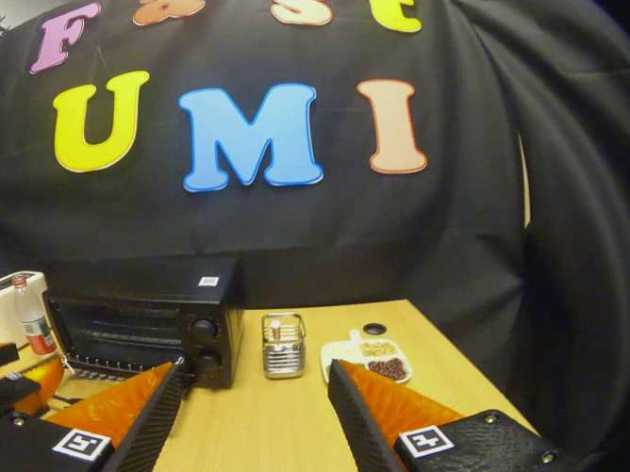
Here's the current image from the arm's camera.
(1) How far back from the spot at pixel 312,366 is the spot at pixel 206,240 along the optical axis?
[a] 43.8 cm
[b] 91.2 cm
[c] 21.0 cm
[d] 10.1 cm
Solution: [c]
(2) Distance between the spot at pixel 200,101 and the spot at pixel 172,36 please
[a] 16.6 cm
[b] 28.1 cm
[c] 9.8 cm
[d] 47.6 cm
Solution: [b]
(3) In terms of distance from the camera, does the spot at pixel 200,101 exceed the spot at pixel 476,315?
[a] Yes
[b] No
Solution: [b]
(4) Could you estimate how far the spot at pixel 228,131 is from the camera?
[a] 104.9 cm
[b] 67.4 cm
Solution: [b]
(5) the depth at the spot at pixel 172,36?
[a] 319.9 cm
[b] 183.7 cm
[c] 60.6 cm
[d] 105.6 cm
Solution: [c]
